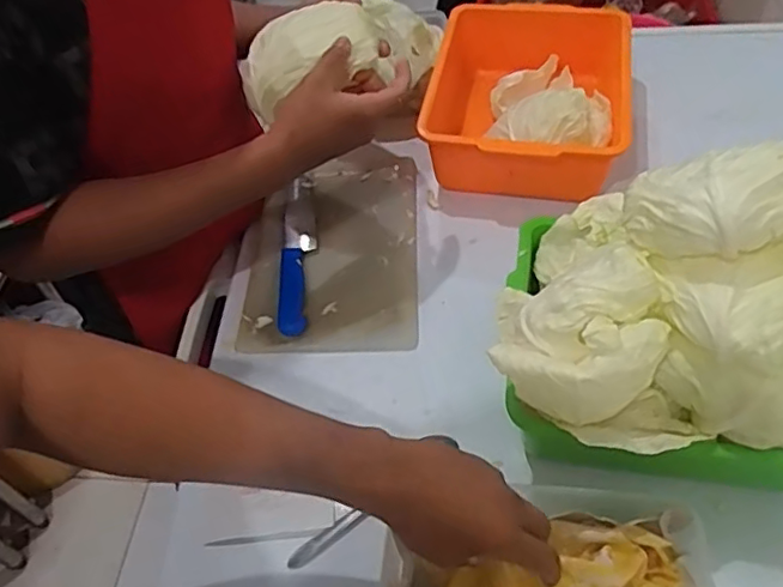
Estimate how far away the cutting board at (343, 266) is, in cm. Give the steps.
Edge pixels: (369, 144), (368, 351)
Actual size ≈ 24.6 cm
Size in pixels = √((369 - 368)² + (351 - 144)²) = 207 px
Focal length ≈ 670 px
Distance = focal length × actual size / size in pixels = 670 × 24.6 / 207 = 79.6 cm
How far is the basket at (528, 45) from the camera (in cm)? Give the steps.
Edge pixels: (417, 119), (633, 118)
Actual size ≈ 27.7 cm
Size in pixels = √((633 - 417)² + (119 - 118)²) = 216 px
Distance = focal length × actual size / size in pixels = 670 × 27.7 / 216 = 85.9 cm
